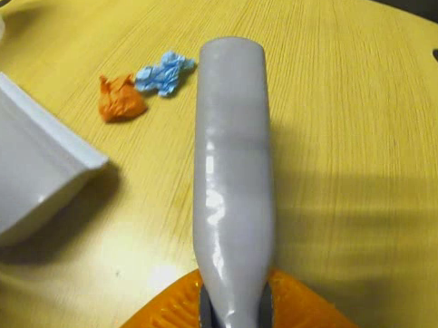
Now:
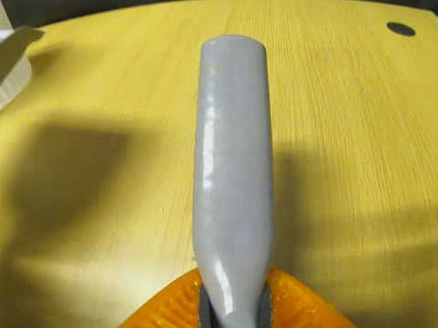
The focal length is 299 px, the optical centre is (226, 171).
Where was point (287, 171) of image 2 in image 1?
hidden
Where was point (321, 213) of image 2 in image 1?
hidden
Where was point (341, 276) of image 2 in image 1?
hidden
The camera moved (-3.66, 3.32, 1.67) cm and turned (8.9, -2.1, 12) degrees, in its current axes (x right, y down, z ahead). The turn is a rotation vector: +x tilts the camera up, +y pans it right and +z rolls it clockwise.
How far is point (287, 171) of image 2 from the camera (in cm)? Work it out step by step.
Match in image 1: hidden, so can't triangulate
Estimated depth ≈ 22.7 cm
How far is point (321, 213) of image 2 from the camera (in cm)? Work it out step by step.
Match in image 1: hidden, so can't triangulate
Estimated depth ≈ 20.3 cm
